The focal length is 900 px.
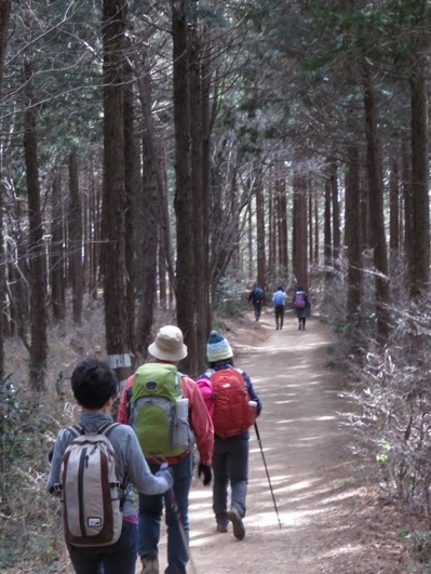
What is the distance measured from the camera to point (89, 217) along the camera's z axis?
50264 mm

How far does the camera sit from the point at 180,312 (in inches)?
679

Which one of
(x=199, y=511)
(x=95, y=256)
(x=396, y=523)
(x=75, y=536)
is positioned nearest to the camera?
(x=75, y=536)

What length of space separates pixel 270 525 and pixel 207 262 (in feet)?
50.5

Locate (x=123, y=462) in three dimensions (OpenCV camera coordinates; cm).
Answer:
(-49, 93, 476)

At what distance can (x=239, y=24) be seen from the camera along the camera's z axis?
19.5 meters

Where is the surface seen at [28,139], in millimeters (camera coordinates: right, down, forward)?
(-3939, -3096, 18871)

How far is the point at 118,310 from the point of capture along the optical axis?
13.4 m

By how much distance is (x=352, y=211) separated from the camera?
27608 mm

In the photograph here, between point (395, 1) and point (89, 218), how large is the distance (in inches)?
1556

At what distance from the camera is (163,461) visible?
649 cm

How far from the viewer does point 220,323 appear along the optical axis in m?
34.4

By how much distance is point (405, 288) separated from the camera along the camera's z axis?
67.7ft

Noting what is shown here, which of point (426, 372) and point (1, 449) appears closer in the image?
point (426, 372)

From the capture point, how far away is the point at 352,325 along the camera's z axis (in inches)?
951

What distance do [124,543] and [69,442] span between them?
2.01ft

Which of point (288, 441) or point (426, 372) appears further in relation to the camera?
point (288, 441)

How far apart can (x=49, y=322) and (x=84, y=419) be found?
3108 cm

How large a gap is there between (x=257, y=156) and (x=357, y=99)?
10.00 m

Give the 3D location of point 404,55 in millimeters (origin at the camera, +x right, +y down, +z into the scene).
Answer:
(2464, -3014, 11836)

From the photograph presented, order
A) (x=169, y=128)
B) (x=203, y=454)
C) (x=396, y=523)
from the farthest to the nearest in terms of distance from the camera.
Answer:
(x=169, y=128) > (x=396, y=523) > (x=203, y=454)

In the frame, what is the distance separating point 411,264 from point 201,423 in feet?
40.3

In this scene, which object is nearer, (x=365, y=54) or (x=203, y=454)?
(x=203, y=454)
